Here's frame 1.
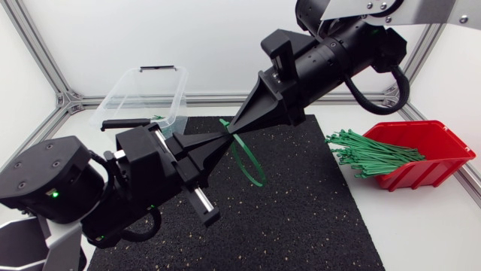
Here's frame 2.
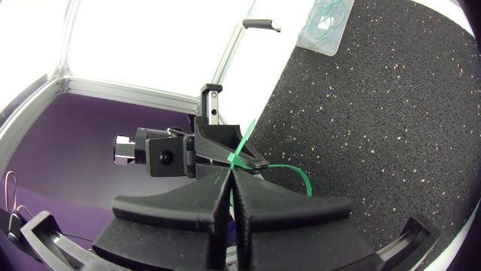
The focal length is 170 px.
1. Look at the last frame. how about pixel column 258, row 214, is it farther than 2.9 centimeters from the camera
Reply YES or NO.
YES.
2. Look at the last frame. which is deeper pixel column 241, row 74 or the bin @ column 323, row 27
Pixel column 241, row 74.
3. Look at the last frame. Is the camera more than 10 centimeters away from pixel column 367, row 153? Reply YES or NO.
YES.
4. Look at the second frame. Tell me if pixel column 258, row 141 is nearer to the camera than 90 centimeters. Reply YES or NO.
YES.
